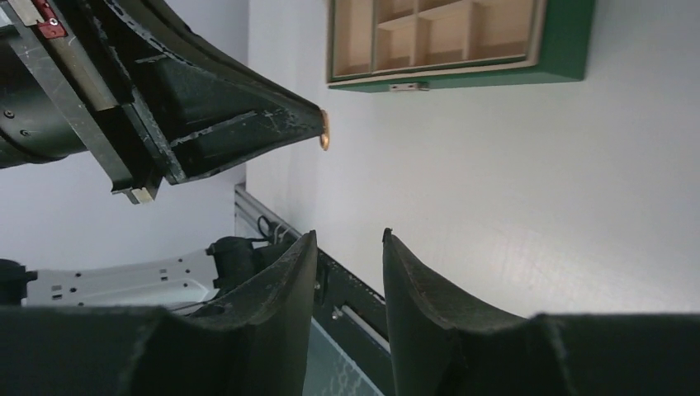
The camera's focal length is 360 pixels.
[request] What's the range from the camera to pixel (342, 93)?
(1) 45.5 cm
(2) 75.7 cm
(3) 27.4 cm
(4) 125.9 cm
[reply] 1
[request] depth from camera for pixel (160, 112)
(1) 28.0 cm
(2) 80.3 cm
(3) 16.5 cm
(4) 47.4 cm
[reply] 3
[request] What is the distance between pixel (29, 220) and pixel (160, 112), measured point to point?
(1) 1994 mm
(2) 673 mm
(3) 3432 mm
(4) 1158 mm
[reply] 2
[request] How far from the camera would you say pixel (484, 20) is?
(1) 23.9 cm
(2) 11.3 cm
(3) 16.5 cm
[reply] 1
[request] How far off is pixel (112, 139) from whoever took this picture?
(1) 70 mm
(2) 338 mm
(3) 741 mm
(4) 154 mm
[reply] 4
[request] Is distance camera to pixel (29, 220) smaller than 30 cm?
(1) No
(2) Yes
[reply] 1
